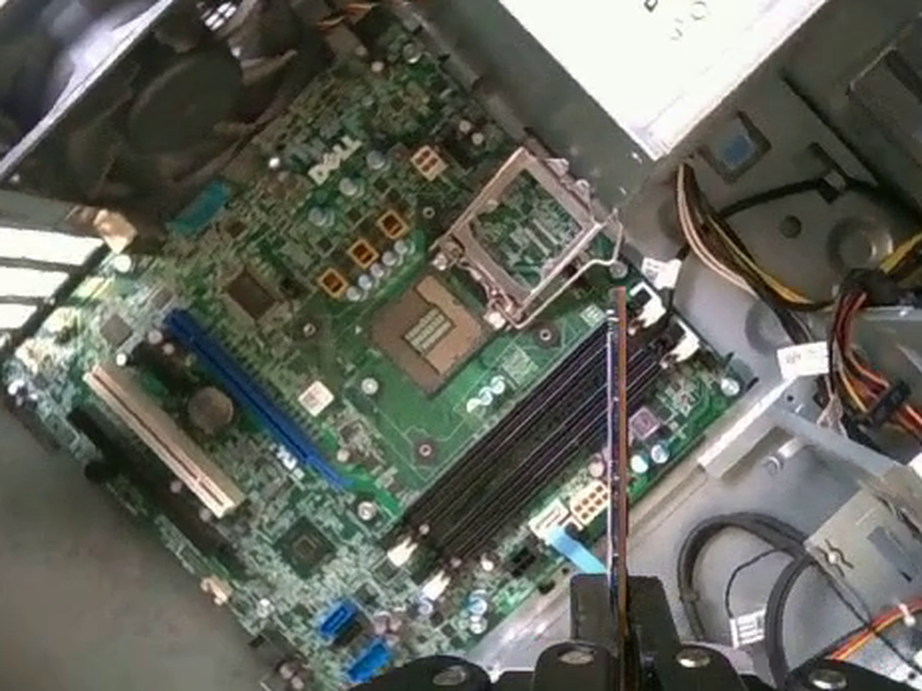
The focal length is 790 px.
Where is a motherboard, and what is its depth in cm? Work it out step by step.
Position in the image: (338, 390)
Endpoints: (184, 565), (591, 195)
Span in pixels = √((591 - 184)² + (565 - 195)²) = 550 px
Real span ≈ 25.0 cm
Distance from the camera = focal length · real span / span in pixels = 790 · 25.0 / 550 = 35.9 cm
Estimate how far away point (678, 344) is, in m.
0.34
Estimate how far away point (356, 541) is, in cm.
35.9
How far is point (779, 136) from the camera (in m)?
0.36
